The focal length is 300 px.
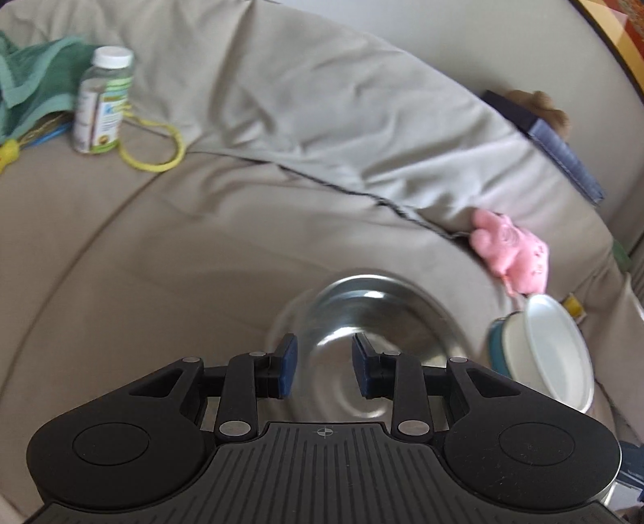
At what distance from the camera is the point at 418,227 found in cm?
54.6

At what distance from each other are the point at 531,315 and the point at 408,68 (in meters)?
0.436

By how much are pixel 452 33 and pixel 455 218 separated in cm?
48.6

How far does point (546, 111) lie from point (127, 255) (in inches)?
31.54

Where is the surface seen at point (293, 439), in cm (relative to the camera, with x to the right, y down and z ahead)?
(-0.6, 3.9, 5.8)

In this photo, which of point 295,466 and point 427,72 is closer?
point 295,466

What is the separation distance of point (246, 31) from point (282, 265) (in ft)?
1.380

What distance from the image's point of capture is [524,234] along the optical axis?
1.799ft

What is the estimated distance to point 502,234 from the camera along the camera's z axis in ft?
1.760

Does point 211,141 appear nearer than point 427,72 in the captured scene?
No

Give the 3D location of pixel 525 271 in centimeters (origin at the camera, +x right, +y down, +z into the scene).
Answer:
(42.5, 1.9, 53.1)

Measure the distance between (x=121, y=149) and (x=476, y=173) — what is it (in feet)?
2.118

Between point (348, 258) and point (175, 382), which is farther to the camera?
point (348, 258)

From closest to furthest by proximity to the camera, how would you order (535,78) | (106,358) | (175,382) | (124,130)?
(175,382) < (106,358) < (124,130) < (535,78)

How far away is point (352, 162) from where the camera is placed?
539 mm

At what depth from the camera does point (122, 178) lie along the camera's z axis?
0.350 m

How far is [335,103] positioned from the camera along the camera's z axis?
0.477m

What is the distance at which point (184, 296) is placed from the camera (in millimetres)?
267

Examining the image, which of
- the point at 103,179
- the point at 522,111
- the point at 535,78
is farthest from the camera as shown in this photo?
the point at 535,78

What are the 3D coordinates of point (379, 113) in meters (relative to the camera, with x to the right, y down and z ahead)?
(0.100, -0.262, 0.483)

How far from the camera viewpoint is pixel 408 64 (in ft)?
1.417

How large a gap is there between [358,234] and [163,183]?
29.3 centimetres

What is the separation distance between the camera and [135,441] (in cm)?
5.0
